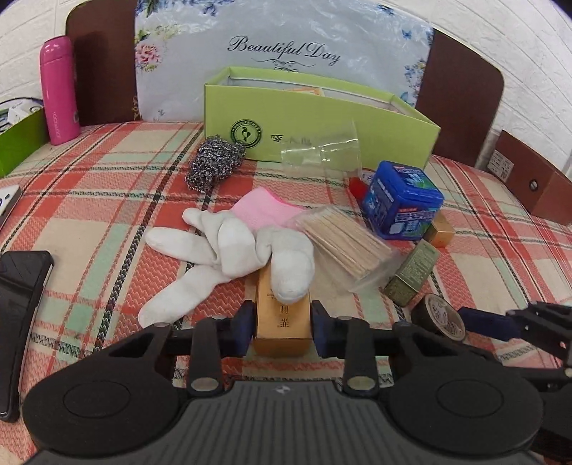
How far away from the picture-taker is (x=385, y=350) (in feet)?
0.292

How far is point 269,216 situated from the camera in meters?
0.221

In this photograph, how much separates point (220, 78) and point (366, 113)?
184 mm

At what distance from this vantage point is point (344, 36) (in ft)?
1.020

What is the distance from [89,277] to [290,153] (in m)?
0.238

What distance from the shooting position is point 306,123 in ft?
0.872

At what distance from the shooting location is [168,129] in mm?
349

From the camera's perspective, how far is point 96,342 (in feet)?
0.418

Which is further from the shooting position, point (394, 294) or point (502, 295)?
point (502, 295)

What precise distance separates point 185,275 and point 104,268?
0.070 meters

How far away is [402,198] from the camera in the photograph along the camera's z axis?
8.00 inches

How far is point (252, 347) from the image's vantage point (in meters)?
0.147

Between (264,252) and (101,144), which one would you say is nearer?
(264,252)

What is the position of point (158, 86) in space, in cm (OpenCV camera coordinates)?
(-20.4, -25.6, 34.8)

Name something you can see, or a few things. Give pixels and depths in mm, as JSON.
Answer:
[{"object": "glossy gold rectangular box", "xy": [281, 322], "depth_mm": 129}, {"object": "white cotton glove", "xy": [229, 254], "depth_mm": 172}]

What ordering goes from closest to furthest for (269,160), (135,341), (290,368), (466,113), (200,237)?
(135,341) < (290,368) < (200,237) < (269,160) < (466,113)

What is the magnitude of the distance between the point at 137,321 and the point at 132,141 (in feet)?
0.914

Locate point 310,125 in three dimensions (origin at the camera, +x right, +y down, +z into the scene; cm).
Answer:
(3.0, -12.6, 26.7)
